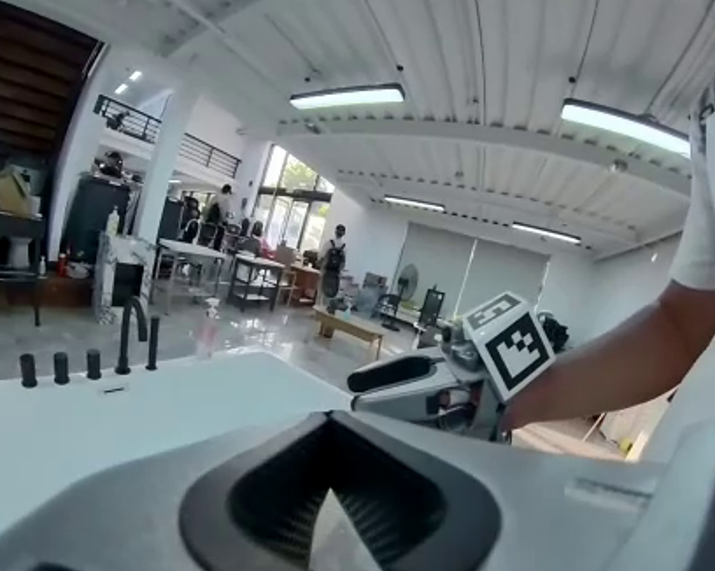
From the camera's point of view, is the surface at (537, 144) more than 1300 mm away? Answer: Yes.
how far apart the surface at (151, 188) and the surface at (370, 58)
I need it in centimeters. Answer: Approx. 249.8 cm.
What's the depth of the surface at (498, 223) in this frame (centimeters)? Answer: Approx. 471.2 cm.
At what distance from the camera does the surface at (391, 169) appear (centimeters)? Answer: Approx. 445.1 cm.
